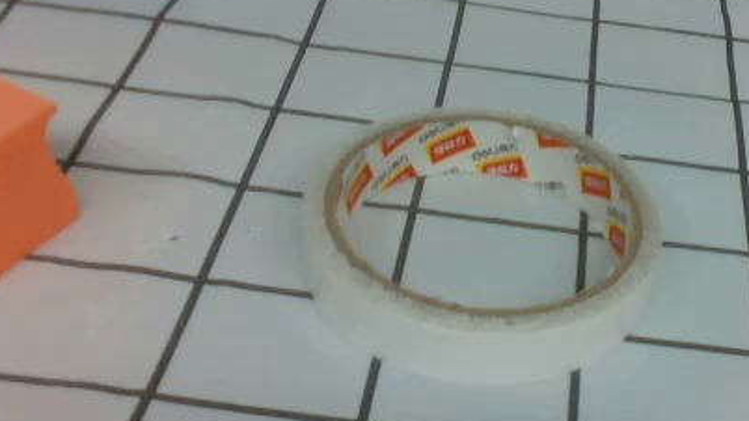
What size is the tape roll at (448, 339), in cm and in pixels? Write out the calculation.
True size ≈ 9.6 cm
Edge pixels: (306, 247), (658, 247)
Apparent size = 658 − 306 = 352 px
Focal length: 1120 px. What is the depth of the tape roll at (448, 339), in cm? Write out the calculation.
Depth = focal length × true size / apparent size = 1120 × 9.6 / 352 = 30.5 cm
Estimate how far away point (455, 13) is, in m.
0.424
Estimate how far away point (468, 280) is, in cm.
31.9
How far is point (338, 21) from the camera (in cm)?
41.0
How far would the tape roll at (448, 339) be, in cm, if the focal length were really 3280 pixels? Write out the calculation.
Depth = focal length × true size / apparent size = 3280 × 9.6 / 352 = 89.5 cm
